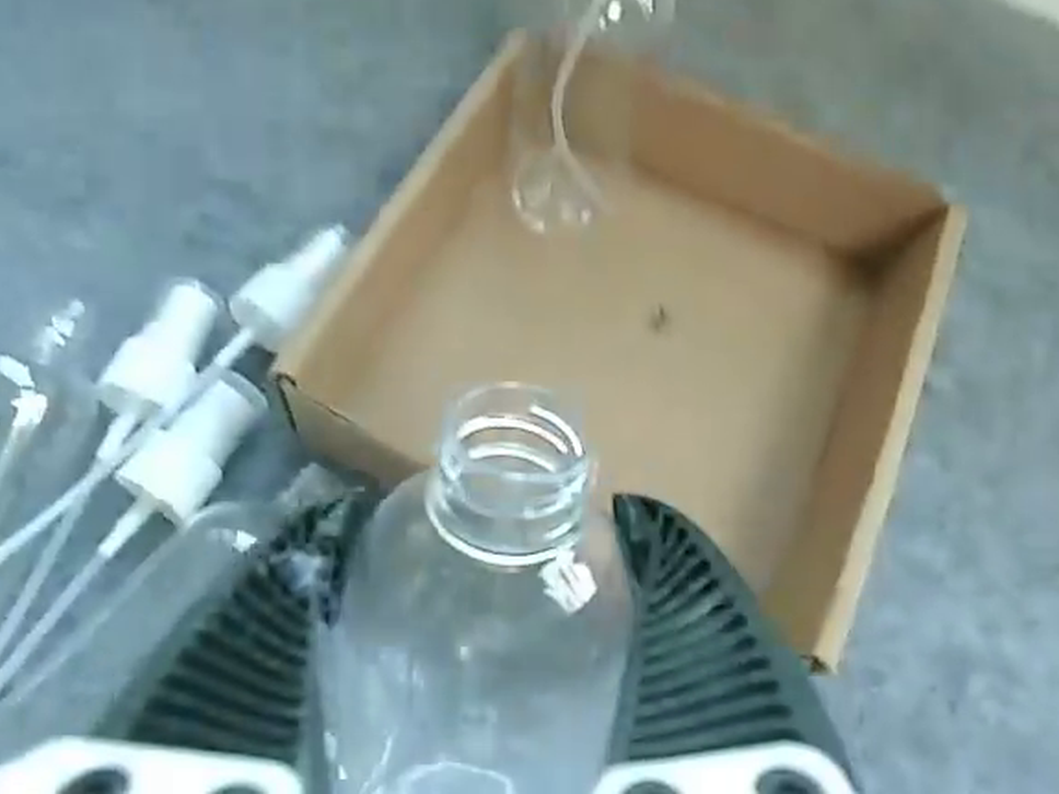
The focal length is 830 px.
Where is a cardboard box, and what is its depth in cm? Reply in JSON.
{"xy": [737, 328], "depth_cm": 27.7}
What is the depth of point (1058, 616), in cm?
24.3
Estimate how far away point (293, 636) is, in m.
0.093
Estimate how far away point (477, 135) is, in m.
0.267
